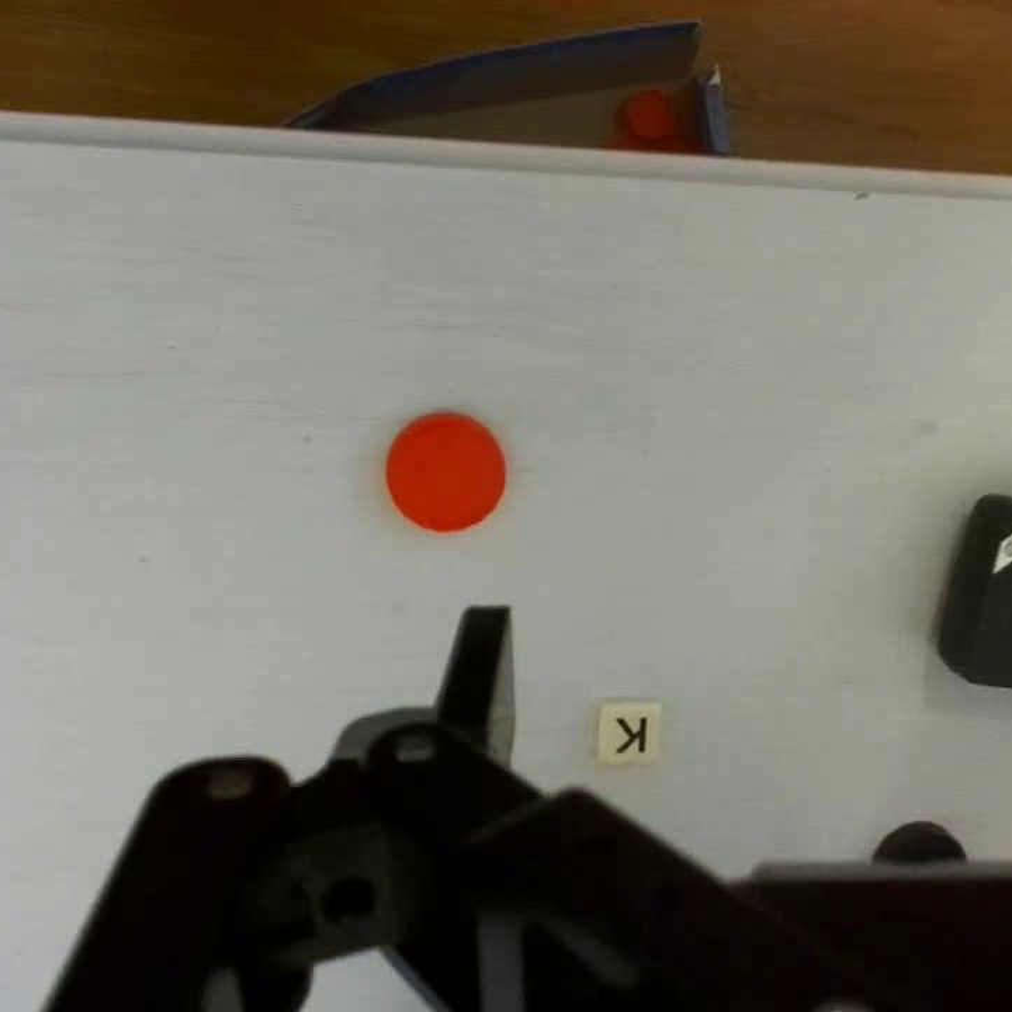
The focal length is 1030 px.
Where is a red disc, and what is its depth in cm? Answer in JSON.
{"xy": [447, 465], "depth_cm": 28.0}
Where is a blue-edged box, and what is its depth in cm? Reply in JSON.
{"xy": [541, 93], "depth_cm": 67.5}
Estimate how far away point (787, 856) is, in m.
0.33
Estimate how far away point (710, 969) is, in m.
0.08
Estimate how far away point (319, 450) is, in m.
0.28
